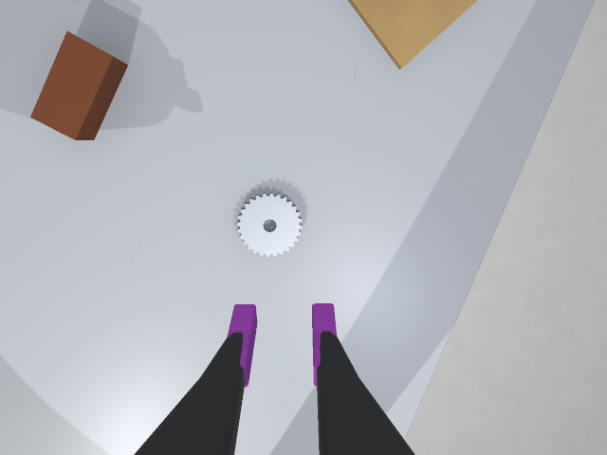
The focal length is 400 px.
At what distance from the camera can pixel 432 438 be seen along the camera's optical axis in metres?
1.56

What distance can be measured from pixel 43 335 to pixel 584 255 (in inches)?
66.35

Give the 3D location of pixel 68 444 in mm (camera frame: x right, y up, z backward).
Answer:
(-228, -211, -384)

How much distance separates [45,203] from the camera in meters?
0.34

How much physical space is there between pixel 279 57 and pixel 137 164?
15.0cm

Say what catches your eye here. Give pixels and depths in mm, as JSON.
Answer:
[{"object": "block", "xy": [79, 89], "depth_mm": 289}, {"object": "gear", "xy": [263, 213], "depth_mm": 346}]

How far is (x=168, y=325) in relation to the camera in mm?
369

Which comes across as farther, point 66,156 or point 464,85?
point 464,85

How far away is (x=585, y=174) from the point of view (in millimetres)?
1394

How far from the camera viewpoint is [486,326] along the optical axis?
1.48m

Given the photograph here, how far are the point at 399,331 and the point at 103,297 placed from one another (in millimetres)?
282

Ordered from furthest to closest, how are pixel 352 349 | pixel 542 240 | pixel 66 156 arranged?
pixel 542 240 > pixel 352 349 > pixel 66 156

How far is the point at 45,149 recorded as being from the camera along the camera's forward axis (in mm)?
327

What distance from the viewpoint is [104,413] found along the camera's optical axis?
15.02 inches

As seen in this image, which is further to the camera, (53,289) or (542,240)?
(542,240)

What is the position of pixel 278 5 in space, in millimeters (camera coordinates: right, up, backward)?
(-20, 181, -322)

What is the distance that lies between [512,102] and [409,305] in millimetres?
211

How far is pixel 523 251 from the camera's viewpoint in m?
1.43
